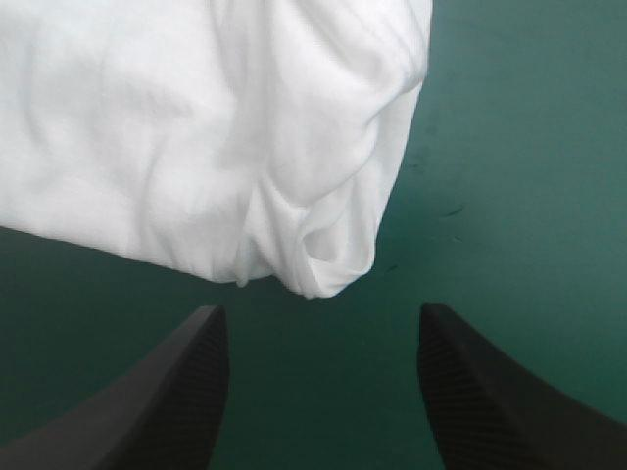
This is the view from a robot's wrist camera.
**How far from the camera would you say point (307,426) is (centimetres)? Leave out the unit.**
20.2

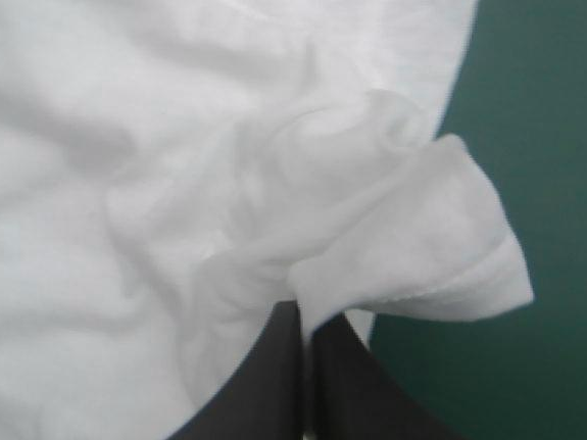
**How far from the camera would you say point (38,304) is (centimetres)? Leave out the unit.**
20.6

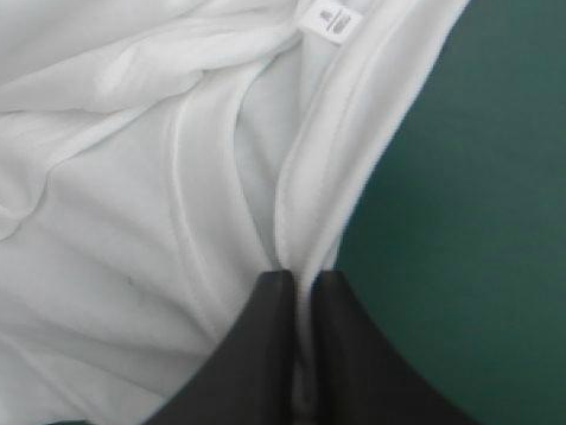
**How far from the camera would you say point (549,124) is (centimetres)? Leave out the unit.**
22.0

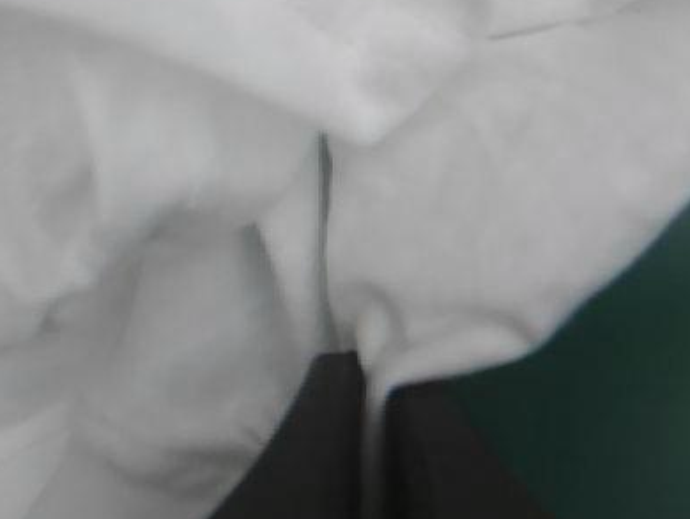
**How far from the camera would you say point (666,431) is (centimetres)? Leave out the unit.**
15.3

